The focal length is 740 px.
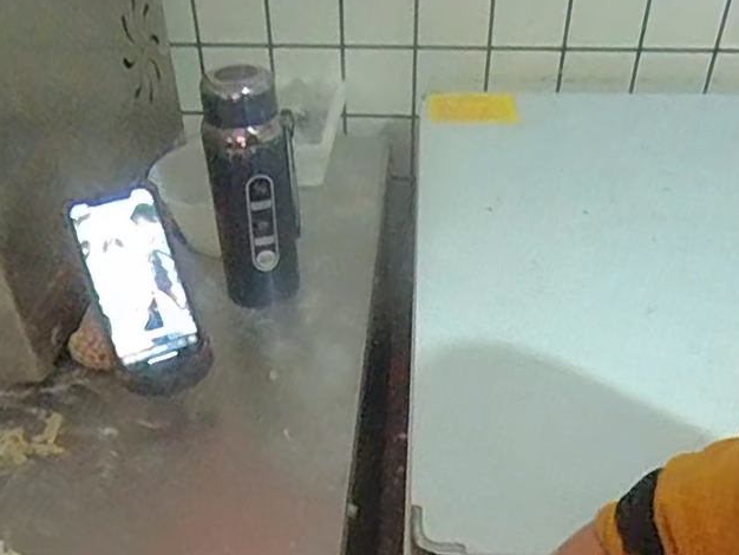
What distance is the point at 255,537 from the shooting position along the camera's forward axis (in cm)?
51.9

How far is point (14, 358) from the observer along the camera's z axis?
60.8 cm

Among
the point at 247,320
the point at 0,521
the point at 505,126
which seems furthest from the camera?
the point at 505,126

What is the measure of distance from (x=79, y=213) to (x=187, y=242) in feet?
0.718

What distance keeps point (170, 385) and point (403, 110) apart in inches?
23.29

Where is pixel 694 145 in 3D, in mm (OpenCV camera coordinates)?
(400, -162, 908)

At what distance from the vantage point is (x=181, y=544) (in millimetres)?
519

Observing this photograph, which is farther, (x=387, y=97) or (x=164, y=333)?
(x=387, y=97)

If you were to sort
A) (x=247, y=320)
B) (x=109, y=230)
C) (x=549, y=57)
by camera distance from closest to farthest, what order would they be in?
(x=109, y=230)
(x=247, y=320)
(x=549, y=57)

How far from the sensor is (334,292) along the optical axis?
0.750m

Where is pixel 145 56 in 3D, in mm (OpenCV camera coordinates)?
(-265, -262, 870)

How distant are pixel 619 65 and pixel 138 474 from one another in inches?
31.00

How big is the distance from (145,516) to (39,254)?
240 mm

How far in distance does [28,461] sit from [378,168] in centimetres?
59.6

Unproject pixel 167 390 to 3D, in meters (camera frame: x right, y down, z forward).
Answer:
(-0.174, 0.097, 0.630)

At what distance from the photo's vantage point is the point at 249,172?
0.643 m

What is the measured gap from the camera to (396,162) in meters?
1.089

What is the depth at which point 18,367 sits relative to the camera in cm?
61.5

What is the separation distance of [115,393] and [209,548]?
0.181 metres

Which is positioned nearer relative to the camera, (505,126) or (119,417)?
(119,417)

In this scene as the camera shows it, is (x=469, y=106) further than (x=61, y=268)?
Yes

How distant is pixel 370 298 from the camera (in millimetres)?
760

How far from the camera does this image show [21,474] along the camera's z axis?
562 mm
